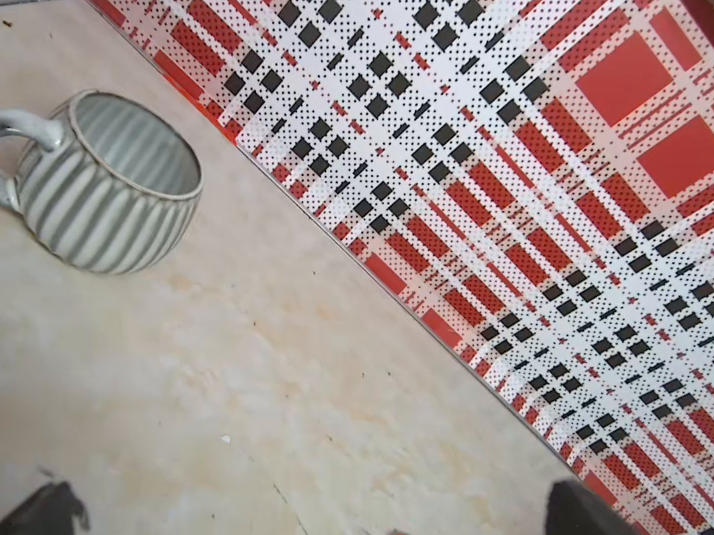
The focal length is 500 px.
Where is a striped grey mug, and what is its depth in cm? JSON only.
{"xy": [101, 189], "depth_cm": 26.2}
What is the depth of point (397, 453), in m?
0.43
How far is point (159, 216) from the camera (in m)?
0.28
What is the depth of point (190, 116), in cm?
52.9
